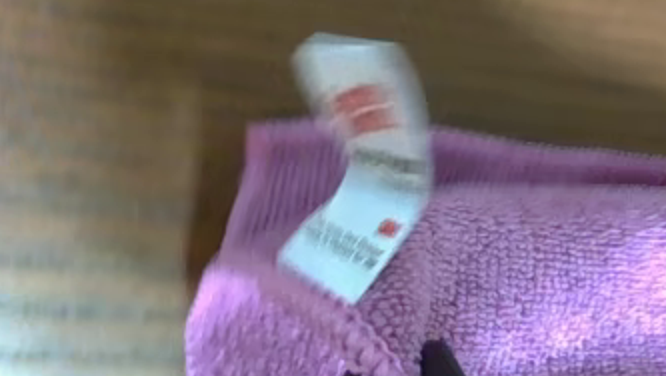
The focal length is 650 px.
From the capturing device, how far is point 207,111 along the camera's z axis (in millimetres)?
147

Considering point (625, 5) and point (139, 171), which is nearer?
point (139, 171)

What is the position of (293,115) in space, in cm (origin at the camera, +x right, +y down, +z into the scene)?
(-0.9, -1.7, 15.3)

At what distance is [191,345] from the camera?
147mm

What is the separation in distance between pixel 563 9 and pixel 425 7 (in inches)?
1.66

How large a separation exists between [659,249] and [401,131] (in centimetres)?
7.8

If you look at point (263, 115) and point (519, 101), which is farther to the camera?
point (519, 101)

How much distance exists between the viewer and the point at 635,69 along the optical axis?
181 mm

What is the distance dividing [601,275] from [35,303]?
0.13 m

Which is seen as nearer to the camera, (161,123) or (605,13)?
(161,123)

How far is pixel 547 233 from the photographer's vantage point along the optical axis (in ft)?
0.52

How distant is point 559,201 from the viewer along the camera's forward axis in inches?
6.43

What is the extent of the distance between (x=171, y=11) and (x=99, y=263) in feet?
0.18

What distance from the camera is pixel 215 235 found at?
0.15 m

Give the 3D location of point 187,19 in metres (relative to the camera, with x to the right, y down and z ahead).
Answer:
(-0.031, -0.037, 0.142)

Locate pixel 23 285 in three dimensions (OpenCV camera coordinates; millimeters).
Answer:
(-63, 20, 142)

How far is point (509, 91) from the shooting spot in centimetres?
17.0

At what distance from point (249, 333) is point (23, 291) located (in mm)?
47

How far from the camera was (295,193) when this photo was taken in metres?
0.15

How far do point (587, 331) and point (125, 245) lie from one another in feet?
0.37

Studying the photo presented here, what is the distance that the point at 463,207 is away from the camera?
0.500ft
